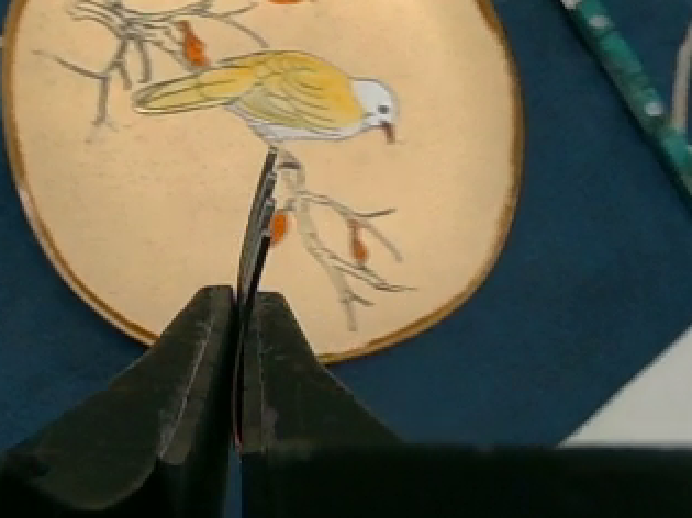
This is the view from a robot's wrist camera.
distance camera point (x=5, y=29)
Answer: About 28.3 cm.
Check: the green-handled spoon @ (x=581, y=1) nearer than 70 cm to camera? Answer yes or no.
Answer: Yes.
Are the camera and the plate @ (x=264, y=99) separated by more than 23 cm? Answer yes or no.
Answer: Yes.
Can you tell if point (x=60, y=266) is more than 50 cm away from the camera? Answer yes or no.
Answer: No.
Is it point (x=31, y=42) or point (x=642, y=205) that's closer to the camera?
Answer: Point (x=31, y=42).
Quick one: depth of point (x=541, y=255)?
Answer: About 36.4 cm.
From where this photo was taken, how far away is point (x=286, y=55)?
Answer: About 33.5 cm.
